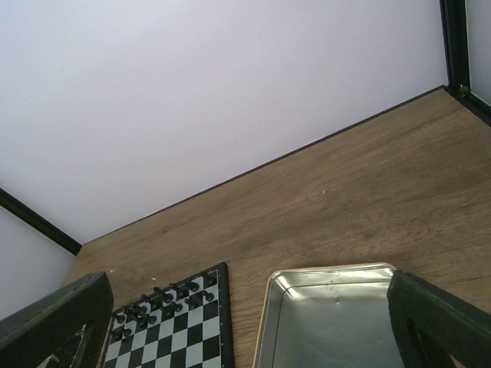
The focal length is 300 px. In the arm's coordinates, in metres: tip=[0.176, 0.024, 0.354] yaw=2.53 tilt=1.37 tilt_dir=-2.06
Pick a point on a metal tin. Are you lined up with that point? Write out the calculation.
Metal tin: pixel (324, 318)
Going straight down, the gripper lands: below the picture
Offset right in the picture ≈ -0.068 m
Offset up in the picture ≈ 0.161 m
Picture right, in the arm's axes = (cos(yaw), sin(yaw)) = (cos(2.53), sin(2.53)) = (-0.819, 0.574)
Picture up, in the arm's axes = (-sin(yaw), cos(yaw)) = (-0.574, -0.819)
Move = offset right · picture right + offset up · picture up = -0.068 · (-0.819, 0.574) + 0.161 · (-0.574, -0.819) = (-0.037, -0.171) m
Goal = tip + move = (0.176, 0.024) + (-0.037, -0.171) = (0.139, -0.147) m
Distance to move = √((-0.037)² + (-0.171)²) = 0.175 m
Lined up (within 0.02 m)? 0.175 ≥ 0.02, so no
